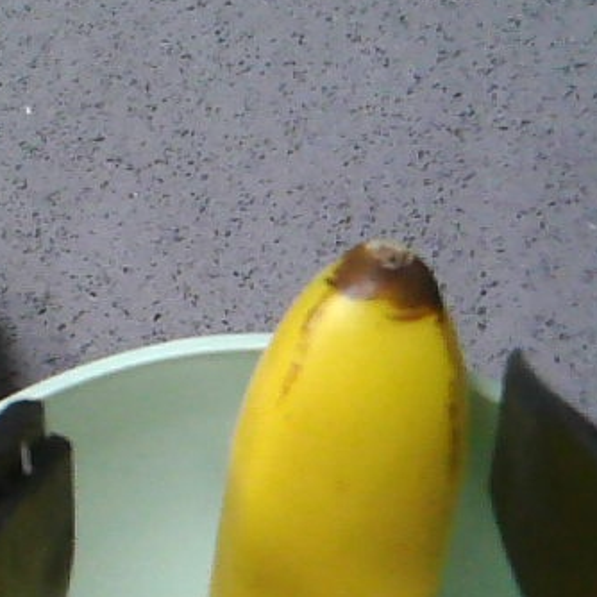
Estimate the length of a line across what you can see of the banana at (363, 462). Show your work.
Real size ≈ 3.5 cm
Edge pixels: (234, 443), (461, 478)
Size in pixels = √((461 − 234)² + (478 − 443)²) = 230 px
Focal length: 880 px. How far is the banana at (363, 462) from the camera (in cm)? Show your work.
Depth = focal length × real size / size in pixels = 880 × 3.5 / 230 = 13.4 cm
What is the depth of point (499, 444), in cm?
11.3
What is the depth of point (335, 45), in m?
0.35
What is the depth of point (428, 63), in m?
0.33
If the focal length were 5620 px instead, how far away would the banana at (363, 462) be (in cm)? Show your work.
Depth = focal length × real size / size in pixels = 5620 × 3.5 / 230 = 85.5 cm
